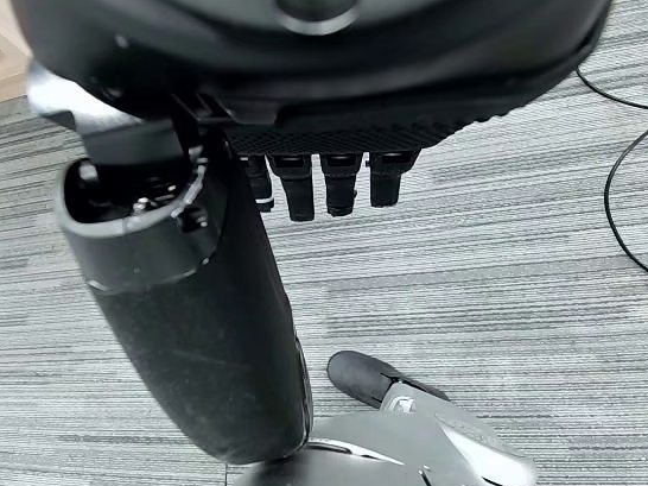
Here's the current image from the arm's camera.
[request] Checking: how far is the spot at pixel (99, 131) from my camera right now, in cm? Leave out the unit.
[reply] 5.9
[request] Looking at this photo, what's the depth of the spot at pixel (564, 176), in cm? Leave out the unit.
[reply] 63.9
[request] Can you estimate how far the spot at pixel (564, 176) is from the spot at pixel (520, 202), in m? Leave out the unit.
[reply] 0.085
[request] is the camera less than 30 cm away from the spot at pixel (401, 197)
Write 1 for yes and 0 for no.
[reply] 0
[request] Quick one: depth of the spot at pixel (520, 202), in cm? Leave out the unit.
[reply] 63.9
